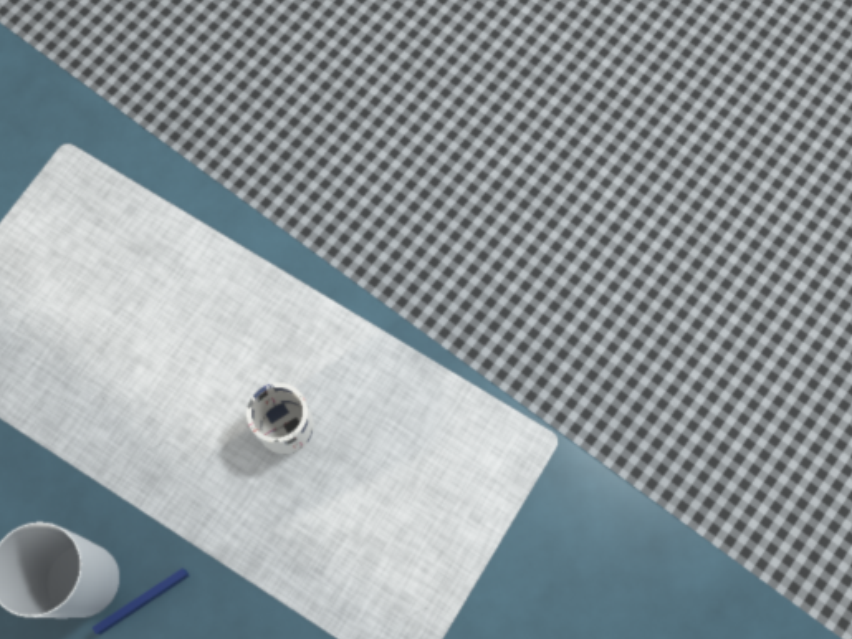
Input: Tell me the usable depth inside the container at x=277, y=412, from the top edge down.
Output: 6.8 cm
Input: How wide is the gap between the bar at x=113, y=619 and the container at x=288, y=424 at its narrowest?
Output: 15.1 cm
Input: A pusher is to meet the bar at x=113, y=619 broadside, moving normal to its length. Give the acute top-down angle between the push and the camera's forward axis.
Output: 34°
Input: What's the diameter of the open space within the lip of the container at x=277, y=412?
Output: 5.3 cm
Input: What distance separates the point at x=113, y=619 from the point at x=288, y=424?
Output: 26.6 cm
